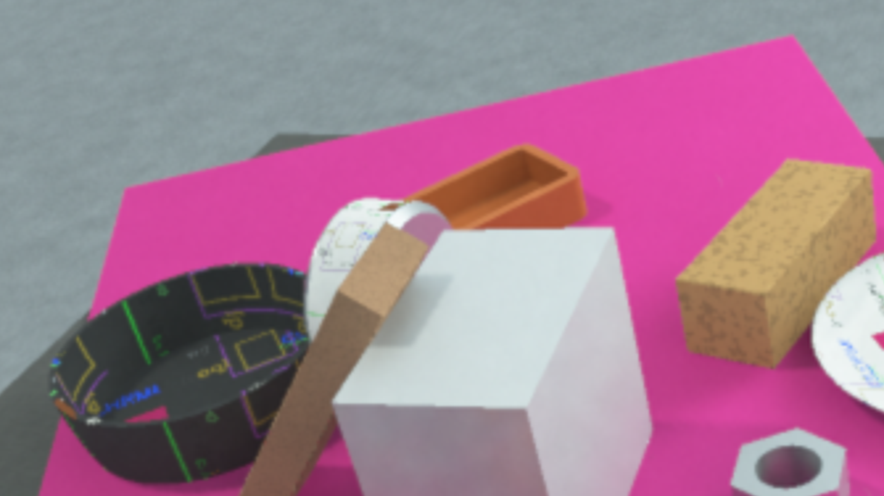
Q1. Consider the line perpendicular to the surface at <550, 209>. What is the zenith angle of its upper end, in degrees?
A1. 89

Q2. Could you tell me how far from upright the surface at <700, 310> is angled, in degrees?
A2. 0

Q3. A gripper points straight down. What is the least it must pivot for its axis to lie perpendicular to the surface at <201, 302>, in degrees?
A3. 82

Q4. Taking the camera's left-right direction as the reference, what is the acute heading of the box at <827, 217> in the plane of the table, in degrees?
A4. 53

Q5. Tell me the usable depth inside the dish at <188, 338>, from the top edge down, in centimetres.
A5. 3.3

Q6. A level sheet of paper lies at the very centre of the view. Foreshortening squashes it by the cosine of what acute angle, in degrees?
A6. 61

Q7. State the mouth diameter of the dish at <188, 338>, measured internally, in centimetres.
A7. 12.0

